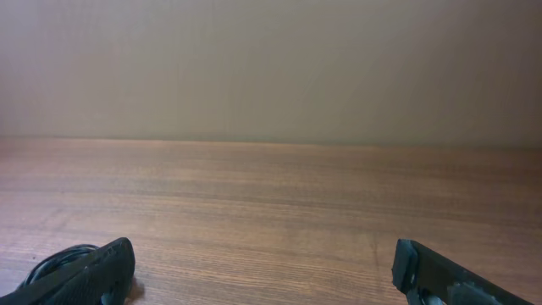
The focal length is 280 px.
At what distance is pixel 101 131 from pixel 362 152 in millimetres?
653

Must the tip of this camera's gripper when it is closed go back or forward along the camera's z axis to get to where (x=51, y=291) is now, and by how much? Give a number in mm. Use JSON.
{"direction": "back", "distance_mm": 35}

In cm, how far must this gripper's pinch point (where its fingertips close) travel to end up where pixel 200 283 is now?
24.6

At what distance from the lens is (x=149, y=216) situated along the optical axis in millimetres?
414

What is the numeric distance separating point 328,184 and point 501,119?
0.40 m

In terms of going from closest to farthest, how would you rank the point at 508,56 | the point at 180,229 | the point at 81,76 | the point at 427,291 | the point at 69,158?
the point at 427,291 → the point at 180,229 → the point at 508,56 → the point at 69,158 → the point at 81,76

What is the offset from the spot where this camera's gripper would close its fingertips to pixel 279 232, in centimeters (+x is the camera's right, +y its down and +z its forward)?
(1.6, 7.4, 27.6)

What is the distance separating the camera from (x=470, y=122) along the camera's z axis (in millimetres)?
568

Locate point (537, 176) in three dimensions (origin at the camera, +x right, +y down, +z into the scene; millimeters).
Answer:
(456, 42, 461)

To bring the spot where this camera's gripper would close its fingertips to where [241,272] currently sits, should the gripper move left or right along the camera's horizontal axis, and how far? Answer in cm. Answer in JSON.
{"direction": "left", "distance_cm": 3.0}

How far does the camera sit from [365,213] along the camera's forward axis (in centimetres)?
39.7

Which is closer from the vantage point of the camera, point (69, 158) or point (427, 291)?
point (427, 291)

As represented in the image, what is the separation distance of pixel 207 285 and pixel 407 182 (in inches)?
14.09

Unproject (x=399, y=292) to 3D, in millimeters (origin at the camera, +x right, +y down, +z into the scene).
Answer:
(135, 145, 281)

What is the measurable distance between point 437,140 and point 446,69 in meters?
0.15

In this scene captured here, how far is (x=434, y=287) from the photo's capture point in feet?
0.25

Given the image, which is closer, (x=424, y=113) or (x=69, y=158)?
(x=424, y=113)

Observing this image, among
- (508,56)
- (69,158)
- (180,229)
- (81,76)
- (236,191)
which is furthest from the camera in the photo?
(81,76)

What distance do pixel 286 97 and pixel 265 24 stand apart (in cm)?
15.2

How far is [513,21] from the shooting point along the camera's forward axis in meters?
0.48

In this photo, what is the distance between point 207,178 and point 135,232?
0.16 meters

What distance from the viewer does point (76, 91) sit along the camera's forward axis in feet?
2.22

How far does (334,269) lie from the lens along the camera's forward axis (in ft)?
1.02

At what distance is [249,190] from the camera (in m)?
0.47

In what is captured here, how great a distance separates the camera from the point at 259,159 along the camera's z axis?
0.57 m

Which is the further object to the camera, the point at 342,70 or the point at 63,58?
the point at 63,58

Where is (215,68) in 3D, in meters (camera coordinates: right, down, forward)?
(-0.115, -0.183, 0.599)
